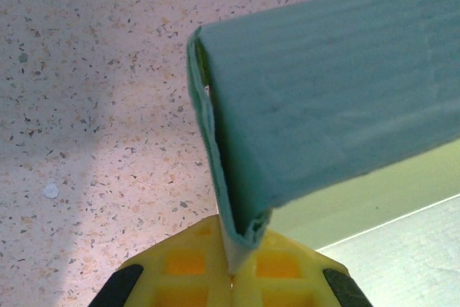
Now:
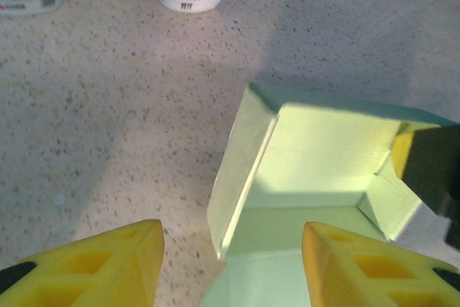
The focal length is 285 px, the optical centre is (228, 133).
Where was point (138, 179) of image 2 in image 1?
[141, 150]
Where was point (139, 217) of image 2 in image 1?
[150, 194]
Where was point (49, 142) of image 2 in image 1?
[16, 122]
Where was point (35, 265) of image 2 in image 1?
on the gripper
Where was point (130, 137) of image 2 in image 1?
[119, 98]
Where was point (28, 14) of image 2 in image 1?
out of view
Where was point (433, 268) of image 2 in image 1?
on the gripper
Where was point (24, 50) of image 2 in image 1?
out of view
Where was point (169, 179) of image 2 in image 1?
[178, 144]
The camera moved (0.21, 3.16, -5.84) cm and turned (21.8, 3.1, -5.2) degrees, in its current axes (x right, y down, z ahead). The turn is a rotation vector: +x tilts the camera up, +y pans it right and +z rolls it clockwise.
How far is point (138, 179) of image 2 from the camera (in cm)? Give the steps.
In image 1: (141, 150)
Lens distortion: small
With the camera's turn undone = (141, 150) rotated by (-21.8, -3.1, 5.2) degrees = (107, 258)
Shift in y = 258 − 179 = 79 px
Pixels from centre = 258 − 133 = 125 px
Depth = (focal length × move down − pixels from centre × move ahead) ÷ shift = (285 × 3.16 − 125 × (-5.84)) ÷ 79 = (900.6 − (-730)) ÷ 79 = 1630.6 ÷ 79 = 20.6 cm
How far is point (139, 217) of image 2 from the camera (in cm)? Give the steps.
In image 1: (150, 194)
Lens distortion: small
With the camera's turn undone = (150, 194) rotated by (-21.8, -3.1, 5.2) degrees = (106, 316)
Shift in y = 316 − 217 = 99 px
Pixels from centre = 316 − 133 = 183 px
Depth = (focal length × move down − pixels from centre × move ahead) ÷ shift = (285 × 3.16 − 183 × (-5.84)) ÷ 99 = (900.6 − (-1068.72)) ÷ 99 = 1969.32 ÷ 99 = 19.9 cm
